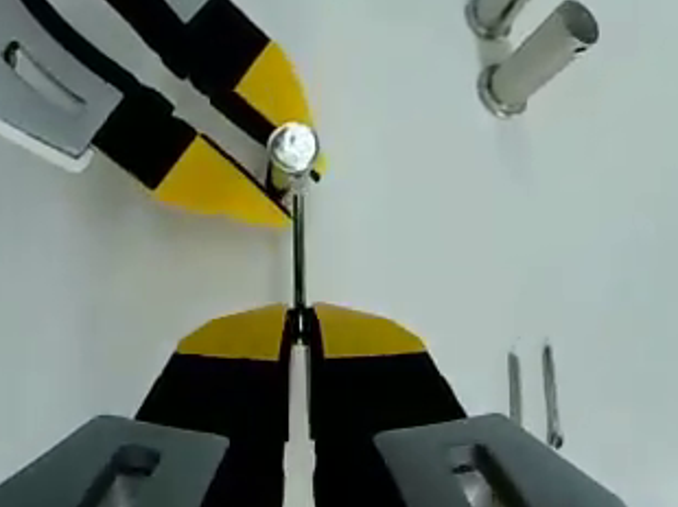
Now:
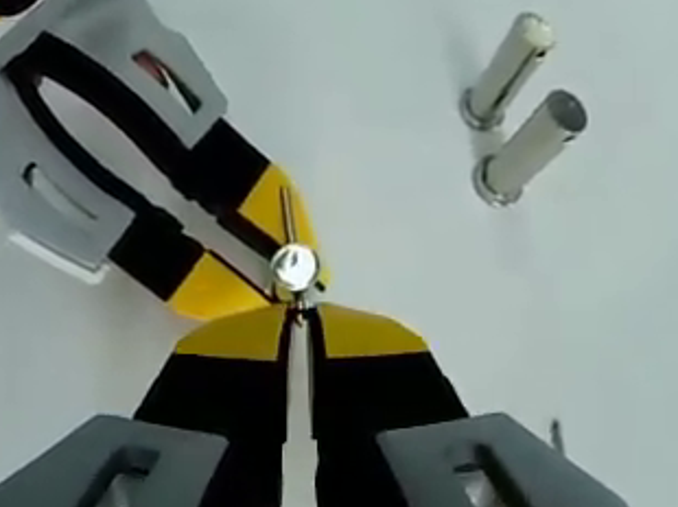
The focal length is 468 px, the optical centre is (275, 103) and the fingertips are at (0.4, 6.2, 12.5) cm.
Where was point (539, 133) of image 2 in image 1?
[549, 43]
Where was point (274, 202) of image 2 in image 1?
[272, 80]
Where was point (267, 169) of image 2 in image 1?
[267, 46]
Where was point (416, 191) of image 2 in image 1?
[420, 92]
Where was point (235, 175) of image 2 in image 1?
[231, 52]
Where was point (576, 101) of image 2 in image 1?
[588, 13]
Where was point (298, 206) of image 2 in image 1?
[297, 87]
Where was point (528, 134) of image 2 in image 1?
[536, 43]
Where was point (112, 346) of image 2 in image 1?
[99, 248]
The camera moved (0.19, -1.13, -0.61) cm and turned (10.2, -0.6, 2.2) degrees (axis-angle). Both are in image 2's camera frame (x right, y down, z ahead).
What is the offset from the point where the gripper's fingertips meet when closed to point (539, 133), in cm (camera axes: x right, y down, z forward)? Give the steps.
Same point in image 1: (549, 43)
Lens distortion: too large to triangulate
Estimated depth ≈ 16.0 cm
Right of the camera ≈ 10.2 cm
Down from the camera ≈ 1.2 cm
Offset = (right, down, depth) - fingertips = (10.2, 1.2, 16.0) - (0.4, 6.2, 12.5) = (9.8, -5.0, 3.5) cm
If I closed now, would that point be between the fingertips? no
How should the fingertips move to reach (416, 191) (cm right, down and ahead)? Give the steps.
Same point in image 1: (420, 92)
Lens distortion: too large to triangulate
Estimated depth ≈ 20.2 cm
Right of the camera ≈ 6.4 cm
Down from the camera ≈ 4.0 cm
Offset = (right, down, depth) - fingertips = (6.4, 4.0, 20.2) - (0.4, 6.2, 12.5) = (6.0, -2.2, 7.7) cm
If I closed now, would that point be between the fingertips? no
